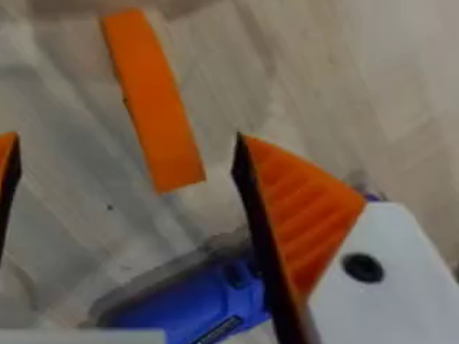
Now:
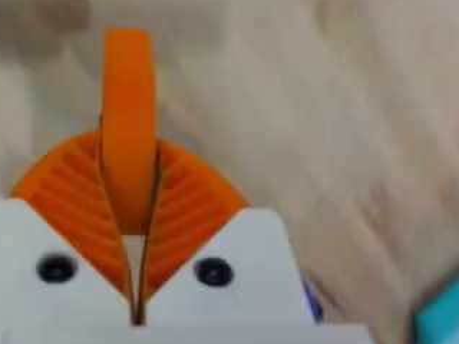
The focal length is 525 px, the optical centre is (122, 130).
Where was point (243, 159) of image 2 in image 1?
[359, 58]
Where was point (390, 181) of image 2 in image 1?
out of view
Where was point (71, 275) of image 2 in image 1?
on the gripper
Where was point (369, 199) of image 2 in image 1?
out of view
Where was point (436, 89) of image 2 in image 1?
out of view
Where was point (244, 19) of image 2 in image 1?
out of view
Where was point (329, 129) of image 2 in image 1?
out of view
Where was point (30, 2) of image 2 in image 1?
out of view
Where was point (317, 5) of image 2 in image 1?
out of view
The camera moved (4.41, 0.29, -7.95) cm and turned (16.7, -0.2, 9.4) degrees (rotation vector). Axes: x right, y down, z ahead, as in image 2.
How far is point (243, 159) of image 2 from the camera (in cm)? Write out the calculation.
In image 1: (359, 58)
Lens distortion: small
Corrected for the turn = (359, 58) rotated by (-16.7, 0.2, -9.4) degrees = (357, 173)
Shift in x = 357 - 243 = 114 px
Pixels from centre = 357 - 122 = 235 px
Depth = (focal length * move right - pixels from centre * move ahead) / shift = (525 * 4.41 - 235 * (-7.95)) / 114 = (2315.25 - (-1868.25)) / 114 = 4183.5 / 114 = 36.7 cm
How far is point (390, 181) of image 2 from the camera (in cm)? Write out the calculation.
In image 1: out of view, so can't triangulate
Depth by eye ≈ 39.8 cm
